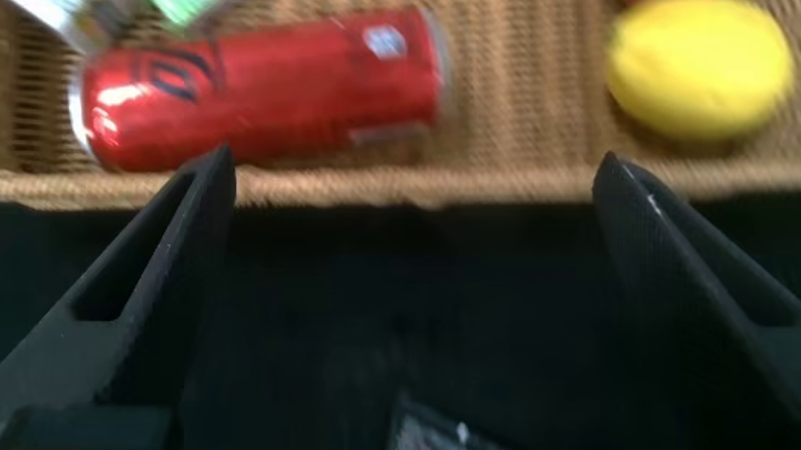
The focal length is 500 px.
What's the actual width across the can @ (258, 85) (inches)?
2.2 inches
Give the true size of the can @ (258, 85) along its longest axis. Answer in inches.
6.2 inches
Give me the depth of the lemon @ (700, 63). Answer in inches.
8.6 inches
